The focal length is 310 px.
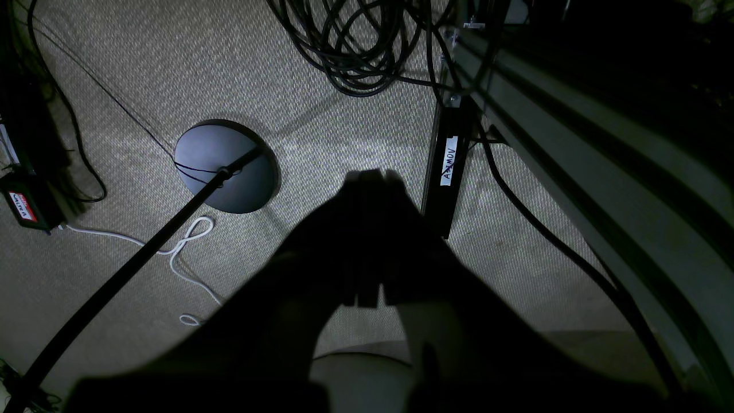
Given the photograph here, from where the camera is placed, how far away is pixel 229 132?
365mm
